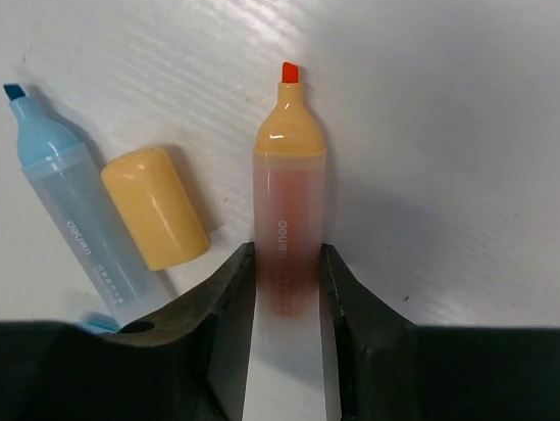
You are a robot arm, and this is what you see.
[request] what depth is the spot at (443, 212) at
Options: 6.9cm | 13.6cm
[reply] 13.6cm
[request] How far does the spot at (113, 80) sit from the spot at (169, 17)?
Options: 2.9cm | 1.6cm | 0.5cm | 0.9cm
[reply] 2.9cm
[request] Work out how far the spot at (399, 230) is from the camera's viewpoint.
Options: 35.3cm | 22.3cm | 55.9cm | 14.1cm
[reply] 14.1cm
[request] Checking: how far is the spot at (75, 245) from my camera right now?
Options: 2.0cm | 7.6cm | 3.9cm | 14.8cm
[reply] 14.8cm
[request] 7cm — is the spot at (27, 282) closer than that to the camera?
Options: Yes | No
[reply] No
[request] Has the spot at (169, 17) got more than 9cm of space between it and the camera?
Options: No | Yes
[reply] Yes
